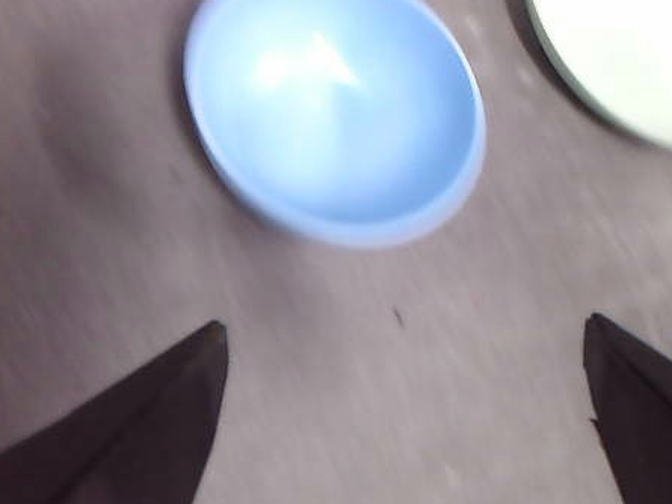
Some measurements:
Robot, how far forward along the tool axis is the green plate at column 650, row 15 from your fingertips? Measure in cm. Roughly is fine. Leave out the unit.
40
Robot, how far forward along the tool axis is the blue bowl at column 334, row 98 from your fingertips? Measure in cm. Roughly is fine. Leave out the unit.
25
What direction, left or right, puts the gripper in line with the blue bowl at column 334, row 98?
left
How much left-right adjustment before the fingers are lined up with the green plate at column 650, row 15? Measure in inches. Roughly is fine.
right by 7
